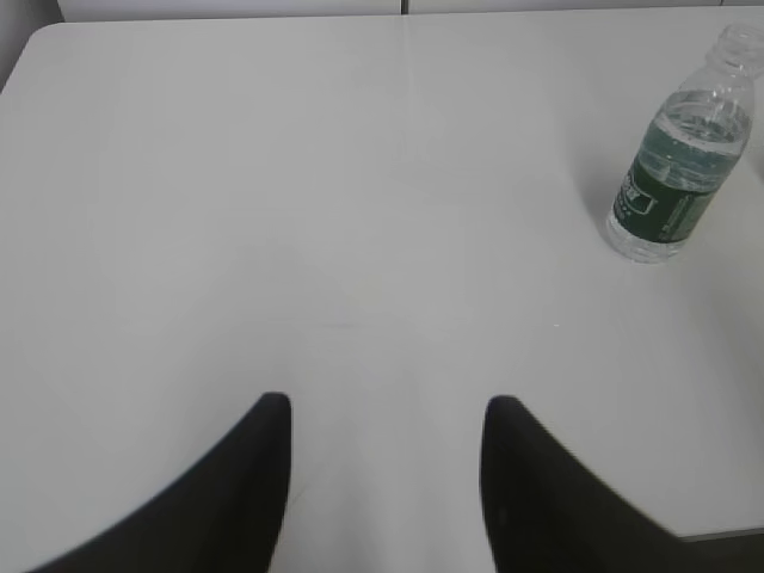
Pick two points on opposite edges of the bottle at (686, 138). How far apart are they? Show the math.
Physical span ≈ 5.9 cm
Endpoints: (654, 117), (733, 168)
Span in pixels = √((733 - 654)² + (168 - 117)²) = 94 px
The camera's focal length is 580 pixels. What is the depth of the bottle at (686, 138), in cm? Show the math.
Depth = focal length × physical span / span in pixels = 580 × 5.9 / 94 = 36.4 cm
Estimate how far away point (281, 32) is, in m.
0.671
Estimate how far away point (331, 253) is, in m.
0.458
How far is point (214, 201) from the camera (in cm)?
49.3
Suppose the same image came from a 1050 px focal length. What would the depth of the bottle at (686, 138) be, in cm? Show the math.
Depth = focal length × physical span / span in pixels = 1050 × 5.9 / 94 = 65.9 cm
